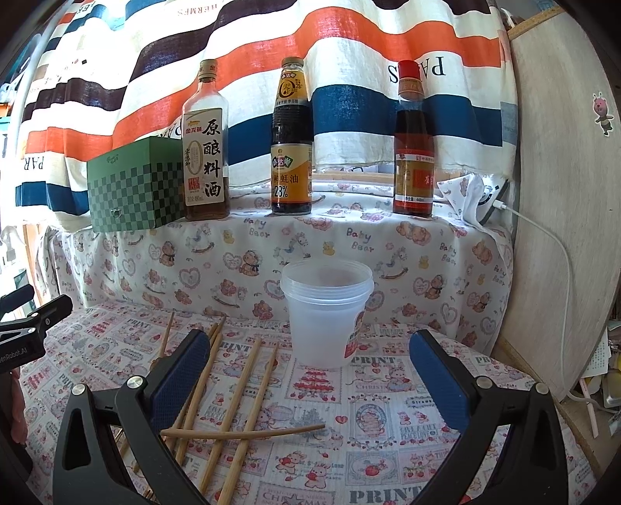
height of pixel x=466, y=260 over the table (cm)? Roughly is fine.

~11 centimetres

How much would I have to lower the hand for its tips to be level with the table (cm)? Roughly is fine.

~11 centimetres

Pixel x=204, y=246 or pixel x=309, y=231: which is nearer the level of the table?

pixel x=204, y=246

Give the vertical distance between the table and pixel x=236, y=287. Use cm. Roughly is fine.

~5 centimetres

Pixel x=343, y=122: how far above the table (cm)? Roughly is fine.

~27 centimetres

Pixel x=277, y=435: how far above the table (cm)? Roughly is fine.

~0 centimetres

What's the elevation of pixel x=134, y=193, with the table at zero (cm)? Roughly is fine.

~20 centimetres

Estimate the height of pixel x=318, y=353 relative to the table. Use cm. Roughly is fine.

~2 centimetres

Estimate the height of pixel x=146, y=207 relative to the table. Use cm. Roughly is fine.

~18 centimetres

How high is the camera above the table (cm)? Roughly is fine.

~19 centimetres

